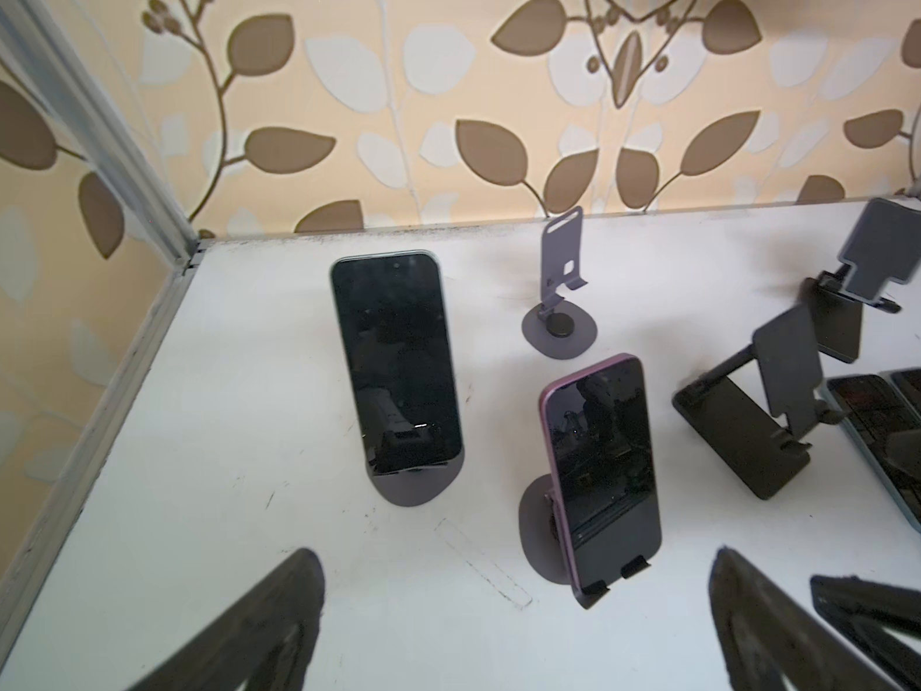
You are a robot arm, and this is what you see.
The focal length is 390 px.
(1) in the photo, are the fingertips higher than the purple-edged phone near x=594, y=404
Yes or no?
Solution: No.
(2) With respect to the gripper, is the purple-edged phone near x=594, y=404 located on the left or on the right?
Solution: Right.
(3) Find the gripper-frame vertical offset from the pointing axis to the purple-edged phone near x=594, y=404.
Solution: 1.7 inches down.
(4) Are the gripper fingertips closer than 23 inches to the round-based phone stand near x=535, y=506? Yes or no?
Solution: Yes.
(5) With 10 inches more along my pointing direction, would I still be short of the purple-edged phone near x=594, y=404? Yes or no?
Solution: No.
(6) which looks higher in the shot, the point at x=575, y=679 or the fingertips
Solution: The fingertips.
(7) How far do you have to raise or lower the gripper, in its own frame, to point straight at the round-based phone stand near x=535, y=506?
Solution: 6.8 inches down.
